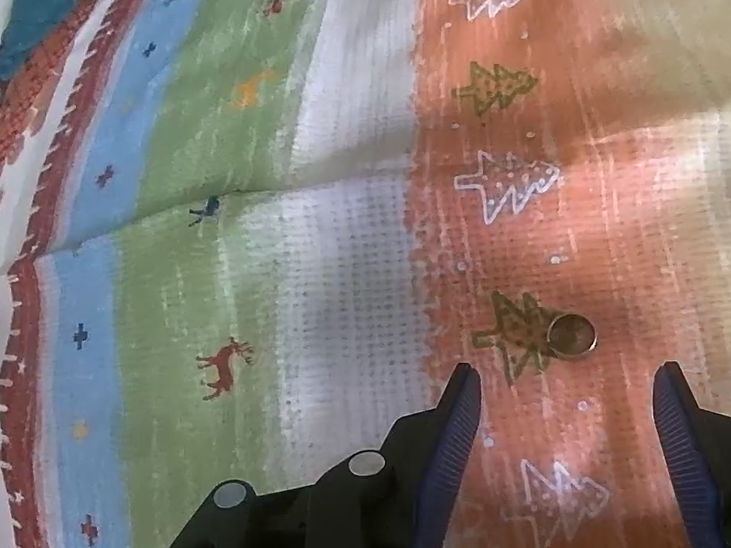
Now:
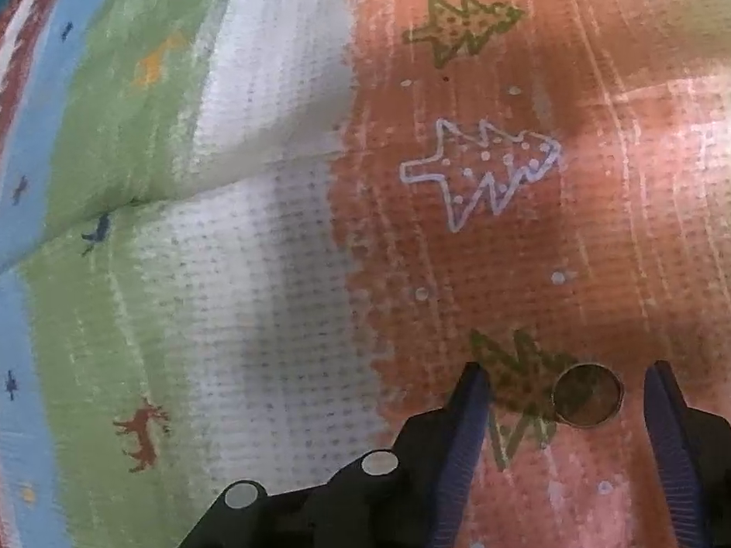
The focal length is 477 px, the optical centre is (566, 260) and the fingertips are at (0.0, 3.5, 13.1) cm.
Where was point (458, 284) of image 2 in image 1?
[486, 261]
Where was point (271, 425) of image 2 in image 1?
[344, 351]
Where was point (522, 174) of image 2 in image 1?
[534, 187]
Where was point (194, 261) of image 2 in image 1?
[294, 234]
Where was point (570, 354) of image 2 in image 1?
[561, 311]
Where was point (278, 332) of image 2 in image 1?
[355, 287]
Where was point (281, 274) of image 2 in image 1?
[362, 247]
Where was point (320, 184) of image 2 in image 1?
[399, 187]
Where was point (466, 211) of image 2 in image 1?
[496, 211]
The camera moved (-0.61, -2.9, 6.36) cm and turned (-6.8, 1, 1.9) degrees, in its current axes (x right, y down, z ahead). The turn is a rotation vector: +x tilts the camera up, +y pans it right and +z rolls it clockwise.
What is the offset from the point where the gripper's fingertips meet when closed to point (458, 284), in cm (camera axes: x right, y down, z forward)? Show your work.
Match in image 1: (486, 261)
Lens distortion: small
Corrected for the turn = (486, 261) rotated by (6.8, -1, -1.9) degrees = (476, 207)
Disparity in y = 207 − 284 = -77 px
Pixels from centre = 207 − 260 = -53 px
Depth = (focal length × move down − pixels from centre × move ahead) ÷ disparity = (477 × (-2.9) − (-53) × 6.36) ÷ (-77) = (-1383.3 − (-337.08)) ÷ (-77) = -1046.22 ÷ (-77) = 13.6 cm
Right of the camera = (x − centre x) × depth ÷ focal length = (458 − 566) × 13.6 ÷ 477 = -3.1 cm
Down from the camera = (y − centre y) × depth ÷ focal length = (284 − 260) × 13.6 ÷ 477 = 0.7 cm
From the fingertips = (right, down, depth) − fingertips = (-3.1, 0.7, 13.6) − (0.0, 3.5, 13.1) = (-3.1, -2.8, 0.5) cm
Between the fingers? no
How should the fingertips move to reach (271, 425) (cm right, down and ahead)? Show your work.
Match in image 1: (344, 351)
Lens distortion: too large to triangulate
Depth ≈ 11.4 cm
Right of the camera ≈ -8.6 cm
Down from the camera ≈ 4.8 cm
From the fingertips = (right, down, depth) − fingertips = (-8.6, 4.8, 11.4) − (0.0, 3.5, 13.1) = (-8.6, 1.3, -1.7) cm
Between the fingers? no
